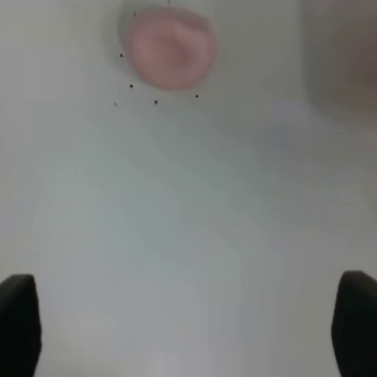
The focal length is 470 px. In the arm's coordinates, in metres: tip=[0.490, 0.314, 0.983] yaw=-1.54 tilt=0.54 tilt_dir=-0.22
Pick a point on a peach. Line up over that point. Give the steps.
Peach: at (169, 46)
Where the gripper would land: (129, 267)
Offset right in the picture ≈ 0.034 m
Offset up in the picture ≈ 0.184 m
Picture right, in the arm's axes = (cos(yaw), sin(yaw)) = (cos(-1.54), sin(-1.54)) = (0.031, -1.000)
Picture up, in the arm's axes = (-sin(yaw), cos(yaw)) = (1.000, 0.031)
Move = offset right · picture right + offset up · picture up = 0.034 · (0.031, -1.000) + 0.184 · (1.000, 0.031) = (0.185, -0.028) m
Target = tip + move = (0.490, 0.314) + (0.185, -0.028) = (0.675, 0.286) m
Length of the move = √(0.185² + (-0.028)²) = 0.187 m
Already lined up (within 0.02 m)? 0.187 ≥ 0.02, so no
